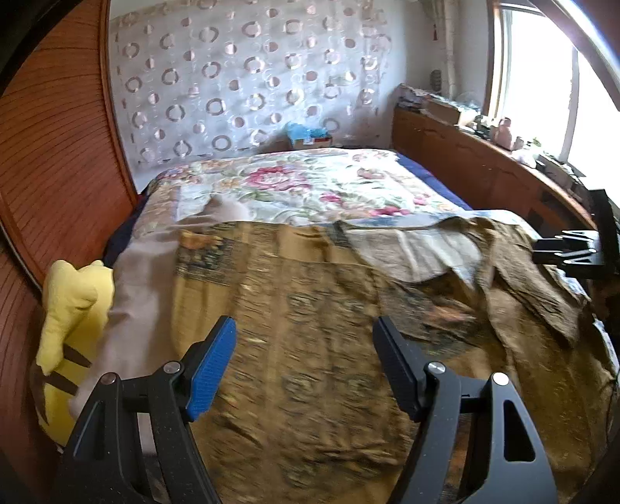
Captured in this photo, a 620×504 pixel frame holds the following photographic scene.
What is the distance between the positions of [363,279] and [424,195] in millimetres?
850

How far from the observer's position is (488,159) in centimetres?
102.8

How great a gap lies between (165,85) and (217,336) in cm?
190.1

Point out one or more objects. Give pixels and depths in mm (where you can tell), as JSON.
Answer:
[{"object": "wooden wall panel", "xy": [50, 171]}, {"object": "yellow plush toy", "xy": [70, 306]}, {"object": "gold patterned garment", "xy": [310, 330], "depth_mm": 171}, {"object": "bed", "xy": [432, 182], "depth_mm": 1008}, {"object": "small box", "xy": [312, 145]}, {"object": "wooden cabinet", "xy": [484, 167], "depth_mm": 1074}]

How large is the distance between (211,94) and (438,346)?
186.0cm

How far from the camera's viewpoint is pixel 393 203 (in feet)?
2.65

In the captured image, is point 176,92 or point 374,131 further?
point 374,131

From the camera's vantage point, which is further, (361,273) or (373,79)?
(373,79)

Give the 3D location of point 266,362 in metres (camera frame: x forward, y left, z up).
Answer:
(0.144, 0.024, -0.065)

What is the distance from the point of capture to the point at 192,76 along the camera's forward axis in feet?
3.81

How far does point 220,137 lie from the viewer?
1546mm

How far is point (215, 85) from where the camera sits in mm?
1268

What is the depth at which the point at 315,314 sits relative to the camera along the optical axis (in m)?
0.18

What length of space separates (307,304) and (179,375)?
0.13m

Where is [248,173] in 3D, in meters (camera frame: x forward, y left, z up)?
(0.994, 0.246, 0.391)

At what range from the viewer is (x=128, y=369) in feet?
0.38

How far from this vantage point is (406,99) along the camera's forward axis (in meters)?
1.57
